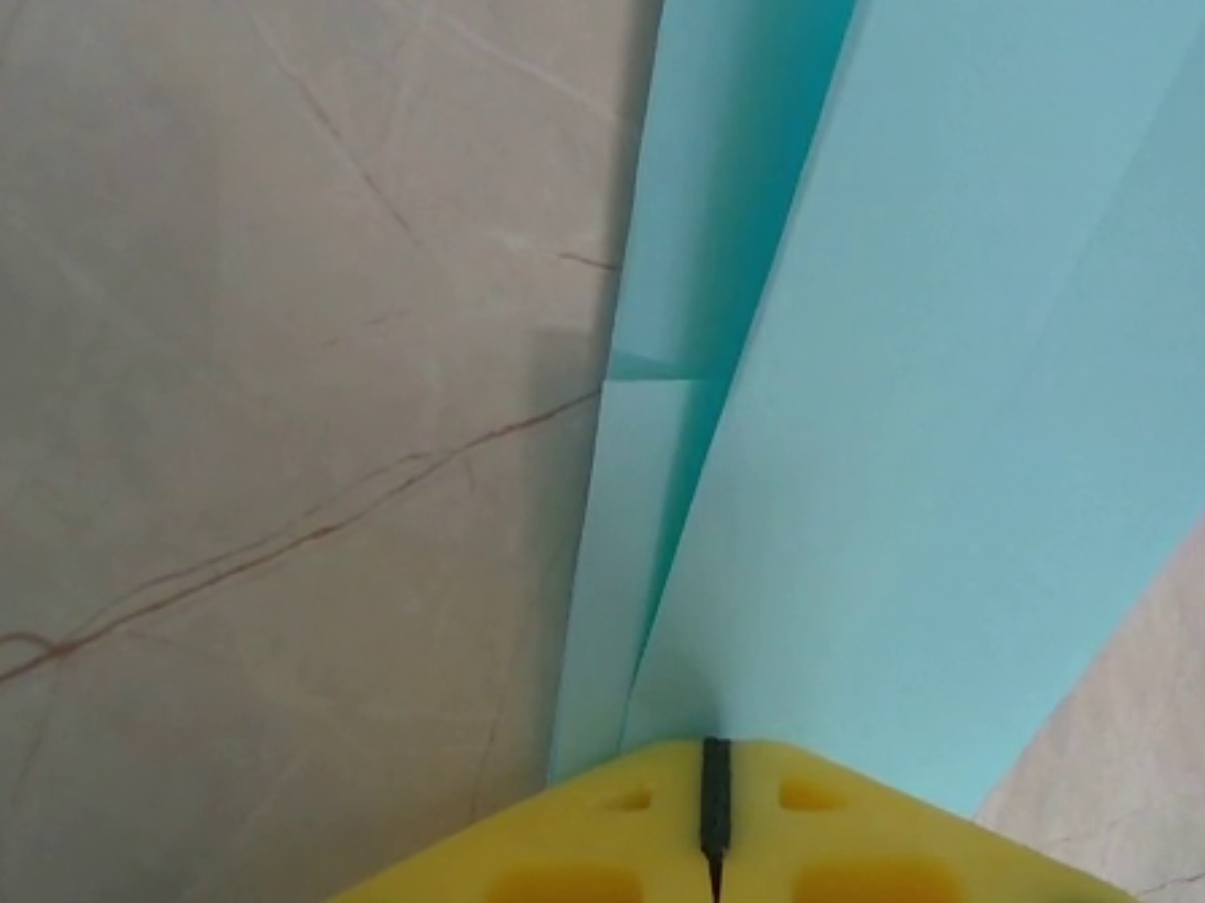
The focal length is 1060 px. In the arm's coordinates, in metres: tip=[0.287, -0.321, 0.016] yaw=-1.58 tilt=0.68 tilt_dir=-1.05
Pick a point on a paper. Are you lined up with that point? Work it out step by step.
Paper: pixel (993, 346)
Going straight down, the gripper lands at: (702, 793)
Error right in the image ≈ 0.035 m
Error up in the image ≈ 0.038 m
Image right, in the arm's axes = (cos(yaw), sin(yaw)) = (cos(-1.58), sin(-1.58)) = (-0.009, -1.000)
Image up, in the arm's axes = (-sin(yaw), cos(yaw)) = (1.000, -0.009)
Move = error right × image right + error up × image up = 0.035 × (-0.009, -1.000) + 0.038 × (1.000, -0.009) = (0.038, -0.035) m
Target = tip + move = (0.287, -0.321) + (0.038, -0.035) = (0.325, -0.356) m
Length of the move = √(0.038² + (-0.035)²) = 0.052 m
Lined up (within 0.02 m)? 0.052 ≥ 0.02, so no
